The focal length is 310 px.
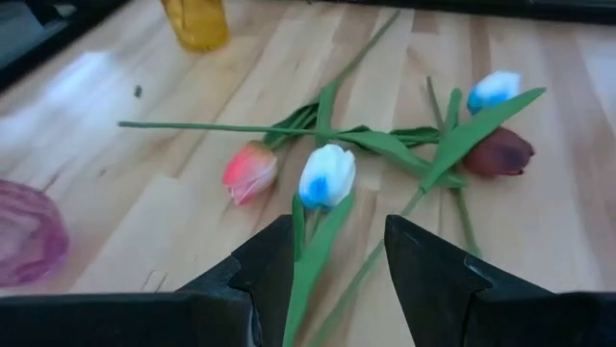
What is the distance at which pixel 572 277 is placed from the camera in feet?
0.617

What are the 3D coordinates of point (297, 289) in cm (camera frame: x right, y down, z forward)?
(-0.8, 6.4, 17.8)

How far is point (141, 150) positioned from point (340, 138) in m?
0.173

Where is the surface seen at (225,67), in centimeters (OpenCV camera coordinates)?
(-9.3, -11.9, 34.0)

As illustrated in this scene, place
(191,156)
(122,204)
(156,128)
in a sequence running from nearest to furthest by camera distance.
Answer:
1. (122,204)
2. (191,156)
3. (156,128)

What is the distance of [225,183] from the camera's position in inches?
8.29

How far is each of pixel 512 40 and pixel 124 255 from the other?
1.419 ft

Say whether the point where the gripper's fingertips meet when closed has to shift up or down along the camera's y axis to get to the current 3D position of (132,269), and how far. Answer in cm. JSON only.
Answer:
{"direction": "down", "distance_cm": 4.2}

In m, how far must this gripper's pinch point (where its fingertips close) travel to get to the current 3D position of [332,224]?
0.087

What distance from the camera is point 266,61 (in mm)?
344

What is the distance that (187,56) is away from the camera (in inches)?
14.05

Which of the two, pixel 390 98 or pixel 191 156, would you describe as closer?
pixel 191 156

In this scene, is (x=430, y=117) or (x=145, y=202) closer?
(x=145, y=202)

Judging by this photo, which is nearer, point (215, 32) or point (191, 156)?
point (191, 156)

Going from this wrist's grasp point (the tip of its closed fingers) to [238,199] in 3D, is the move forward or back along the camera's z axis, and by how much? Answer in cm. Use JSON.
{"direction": "forward", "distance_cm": 10.7}

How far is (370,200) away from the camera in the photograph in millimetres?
228

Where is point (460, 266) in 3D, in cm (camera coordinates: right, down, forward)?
(3.3, 2.0, 6.8)

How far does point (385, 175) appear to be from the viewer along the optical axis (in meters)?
0.241

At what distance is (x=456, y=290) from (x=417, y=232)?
27 millimetres

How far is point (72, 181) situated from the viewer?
0.825ft

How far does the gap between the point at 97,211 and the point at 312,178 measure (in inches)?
6.52

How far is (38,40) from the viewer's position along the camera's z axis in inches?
14.32

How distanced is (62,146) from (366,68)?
29.8 cm

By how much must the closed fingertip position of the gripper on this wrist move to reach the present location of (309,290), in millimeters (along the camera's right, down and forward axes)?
(-11, 46, 69)

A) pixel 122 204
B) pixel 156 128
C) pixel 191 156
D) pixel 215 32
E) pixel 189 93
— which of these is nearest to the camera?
pixel 122 204

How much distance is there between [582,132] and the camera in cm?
25.8

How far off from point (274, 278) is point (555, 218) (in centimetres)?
22.4
